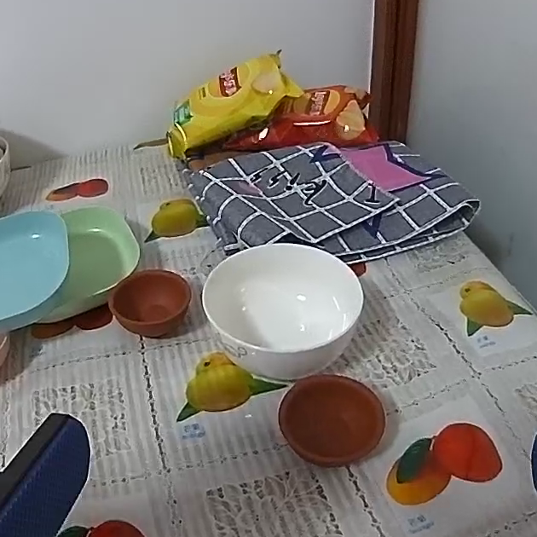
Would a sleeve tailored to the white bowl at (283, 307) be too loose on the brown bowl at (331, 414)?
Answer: yes
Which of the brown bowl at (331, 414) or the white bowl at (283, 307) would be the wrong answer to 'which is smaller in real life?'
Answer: the white bowl
